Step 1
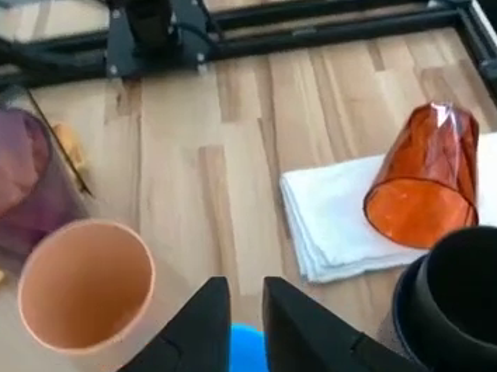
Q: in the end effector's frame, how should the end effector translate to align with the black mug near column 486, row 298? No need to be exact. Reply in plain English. Approximately 18 cm right and 10 cm down.
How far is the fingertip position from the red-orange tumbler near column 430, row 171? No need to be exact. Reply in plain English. Distance is 30 cm.
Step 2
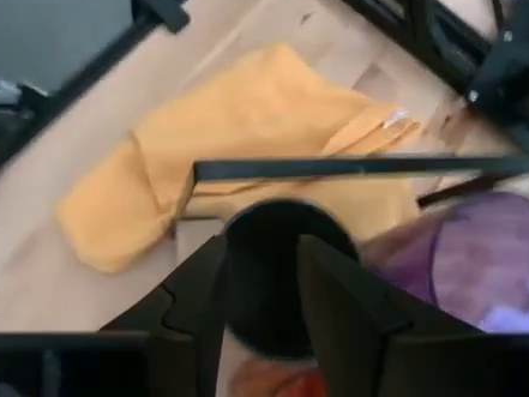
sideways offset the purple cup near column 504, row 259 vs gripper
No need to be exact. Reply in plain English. I'd say 12 cm right.
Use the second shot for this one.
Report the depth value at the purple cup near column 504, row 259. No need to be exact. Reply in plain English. Somewhere near 18 cm.
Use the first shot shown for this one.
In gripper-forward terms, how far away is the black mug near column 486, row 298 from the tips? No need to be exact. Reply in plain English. 17 cm ahead.
